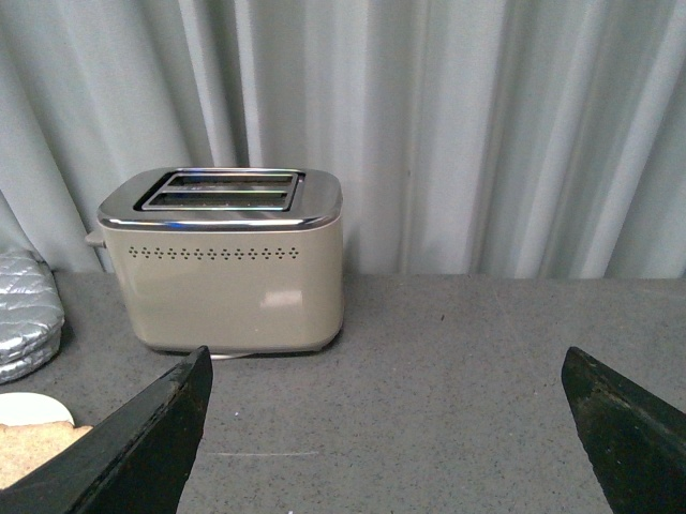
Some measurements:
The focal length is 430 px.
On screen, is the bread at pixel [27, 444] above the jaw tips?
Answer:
No.
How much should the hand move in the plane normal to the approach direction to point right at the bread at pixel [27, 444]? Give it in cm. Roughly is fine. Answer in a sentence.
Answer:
To line the gripper up with the bread at pixel [27, 444] in its own frame, it should move 30 cm to the left and 27 cm down.
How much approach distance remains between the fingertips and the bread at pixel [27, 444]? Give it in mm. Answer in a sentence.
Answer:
Counting only the direction the gripper points, the bread at pixel [27, 444] is ahead of the jaw tips by 175 mm.
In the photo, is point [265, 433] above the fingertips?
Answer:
No.
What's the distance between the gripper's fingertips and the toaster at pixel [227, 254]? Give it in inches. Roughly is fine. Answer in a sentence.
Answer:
The Euclidean distance from the gripper fingertips to the toaster at pixel [227, 254] is 14 in.
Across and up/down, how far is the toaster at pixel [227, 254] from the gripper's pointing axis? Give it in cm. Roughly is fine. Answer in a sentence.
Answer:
The sideways and vertical offset from the gripper's axis to the toaster at pixel [227, 254] is 12 cm to the left and 13 cm down.
